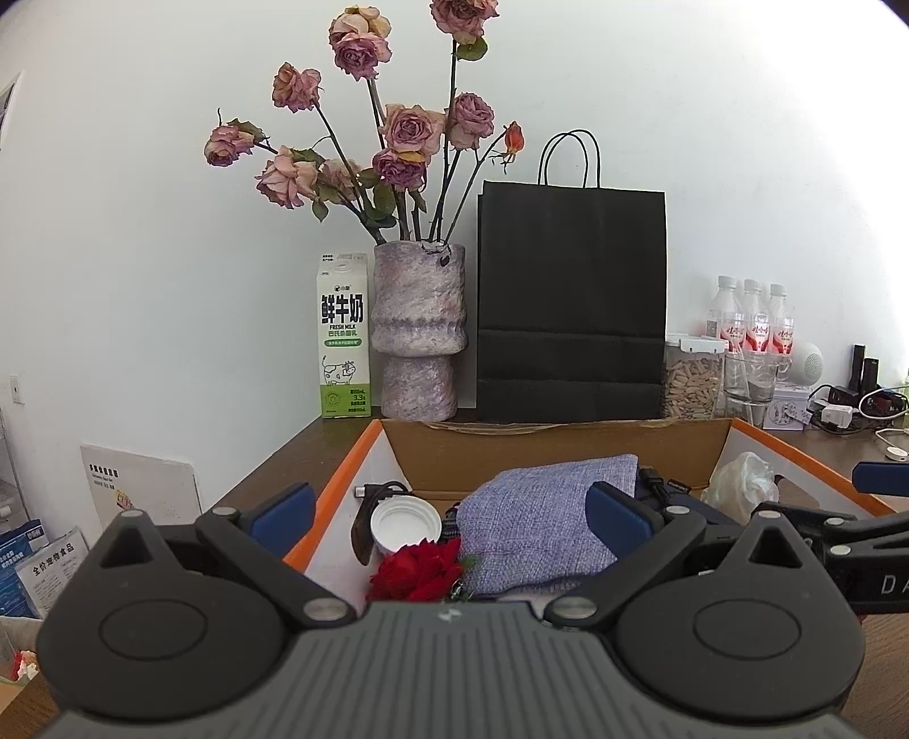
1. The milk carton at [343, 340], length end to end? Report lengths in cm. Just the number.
23.0
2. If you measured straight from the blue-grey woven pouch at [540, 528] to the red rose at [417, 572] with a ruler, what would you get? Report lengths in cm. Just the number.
6.3
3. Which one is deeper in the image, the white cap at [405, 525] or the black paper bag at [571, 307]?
black paper bag
